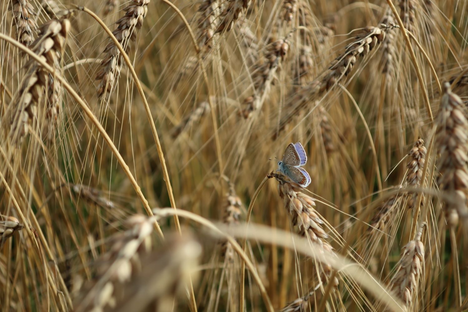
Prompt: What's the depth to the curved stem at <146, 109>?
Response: Its depth is about 33.6 cm.

